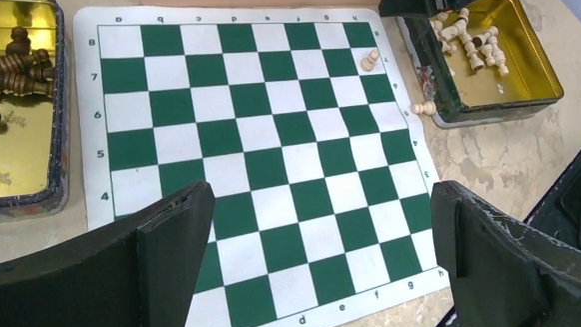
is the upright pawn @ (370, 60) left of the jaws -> No.
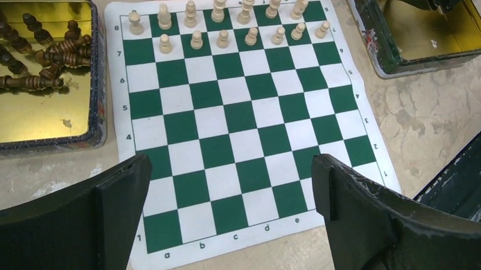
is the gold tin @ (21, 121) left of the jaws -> Yes.
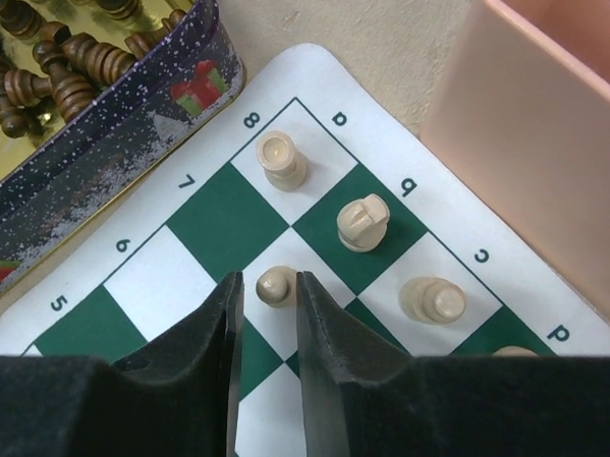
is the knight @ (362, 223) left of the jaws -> No.
